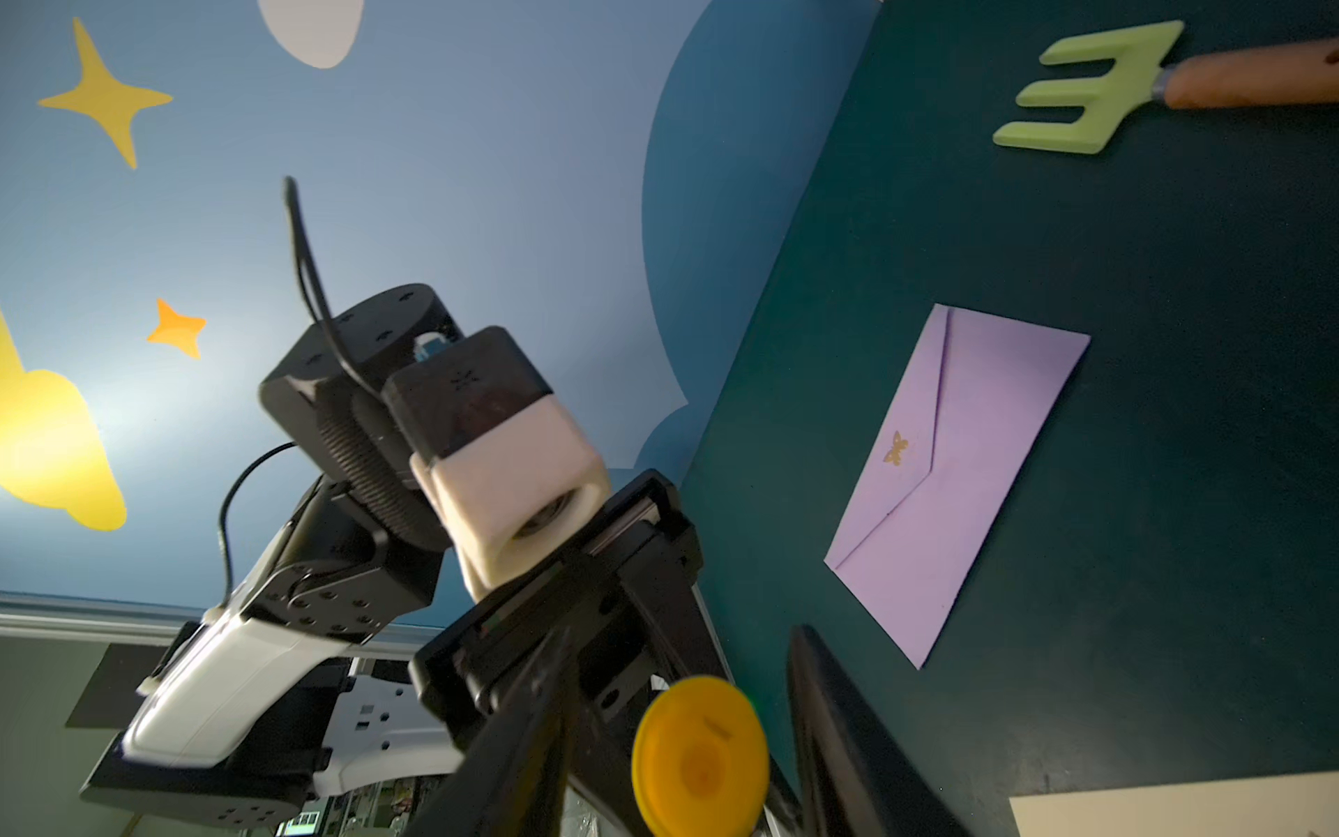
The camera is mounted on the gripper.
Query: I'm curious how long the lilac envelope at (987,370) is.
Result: 8.6 in
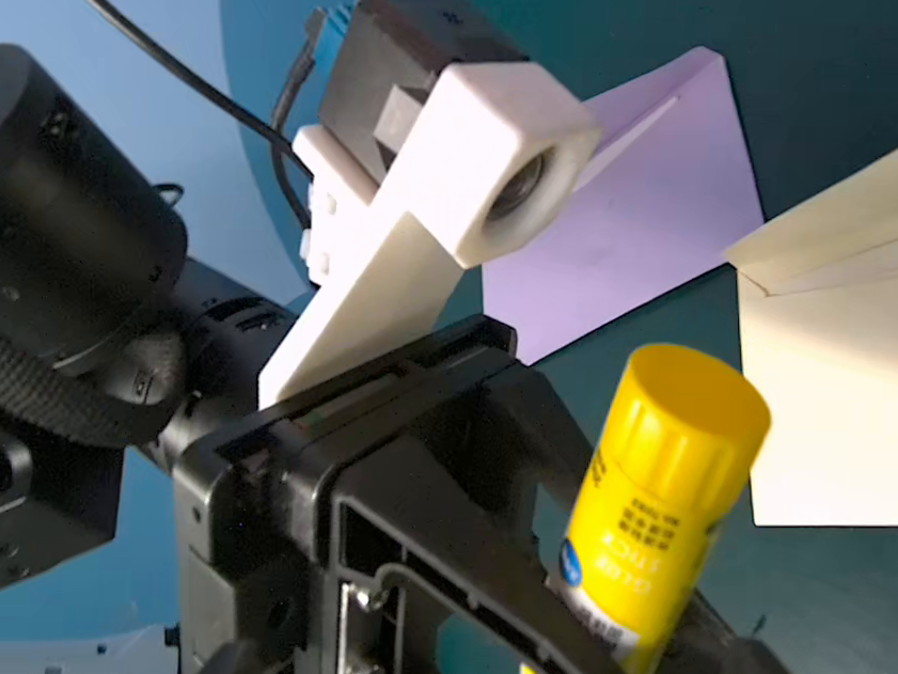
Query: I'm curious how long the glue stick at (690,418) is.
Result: 1.9 in
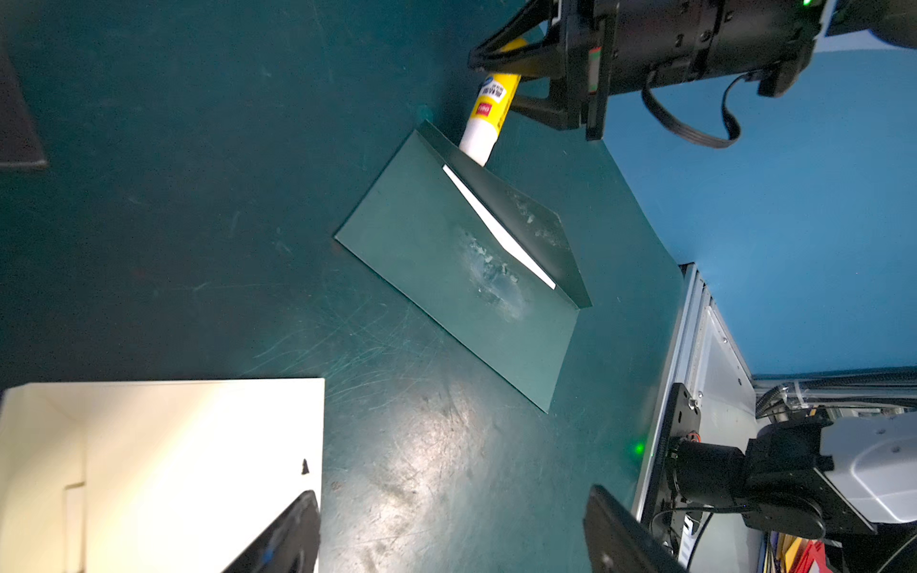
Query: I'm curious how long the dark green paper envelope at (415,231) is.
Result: 8.7 in
